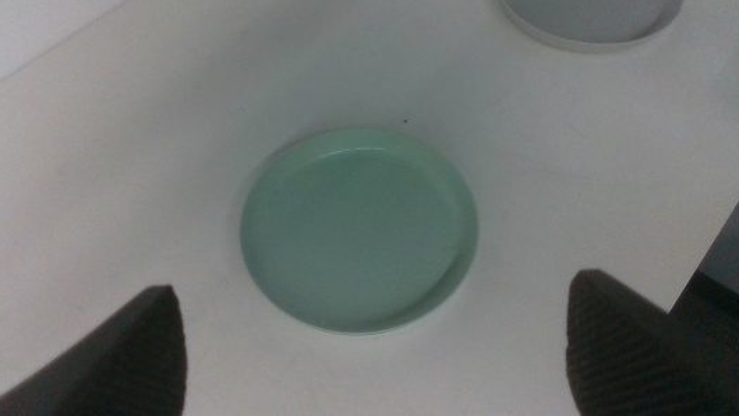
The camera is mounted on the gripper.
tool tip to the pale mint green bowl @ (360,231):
39.6 centimetres
